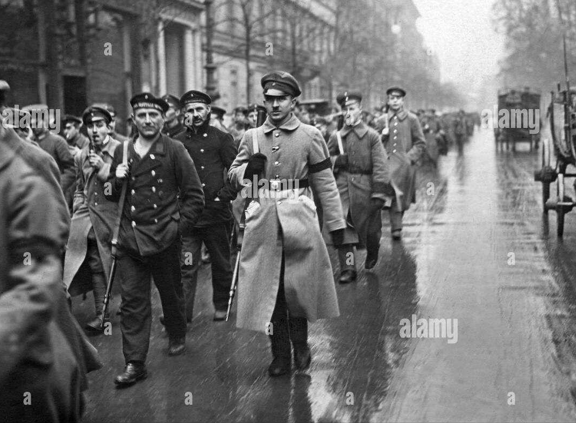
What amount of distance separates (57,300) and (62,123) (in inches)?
449

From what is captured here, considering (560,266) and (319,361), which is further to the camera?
(560,266)

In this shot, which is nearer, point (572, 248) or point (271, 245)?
point (271, 245)

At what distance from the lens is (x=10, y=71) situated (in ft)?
53.9

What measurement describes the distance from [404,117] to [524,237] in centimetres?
228

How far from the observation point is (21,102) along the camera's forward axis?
16.9 metres

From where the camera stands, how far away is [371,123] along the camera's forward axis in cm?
1800

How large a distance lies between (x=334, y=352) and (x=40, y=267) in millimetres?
3700

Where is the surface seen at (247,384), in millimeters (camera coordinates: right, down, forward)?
(-261, 1119, 5554)

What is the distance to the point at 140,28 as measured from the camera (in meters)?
22.2

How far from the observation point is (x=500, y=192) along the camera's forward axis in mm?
17973

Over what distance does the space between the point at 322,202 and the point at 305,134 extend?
52cm

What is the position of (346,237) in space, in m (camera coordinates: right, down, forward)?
(0.64, 0.29, 9.39)

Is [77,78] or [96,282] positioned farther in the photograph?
[77,78]

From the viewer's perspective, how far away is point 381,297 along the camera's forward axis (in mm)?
8174

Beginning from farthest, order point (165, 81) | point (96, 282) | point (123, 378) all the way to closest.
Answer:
point (165, 81)
point (96, 282)
point (123, 378)

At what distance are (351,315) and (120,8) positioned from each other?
625 inches

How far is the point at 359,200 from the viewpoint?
30.7ft

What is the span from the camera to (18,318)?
278 cm

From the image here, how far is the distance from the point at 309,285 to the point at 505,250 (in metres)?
5.37

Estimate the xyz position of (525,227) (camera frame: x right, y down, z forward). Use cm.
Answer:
(341, 23, 1243)

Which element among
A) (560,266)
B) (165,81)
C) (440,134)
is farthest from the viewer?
(440,134)

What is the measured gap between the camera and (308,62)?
1471 inches
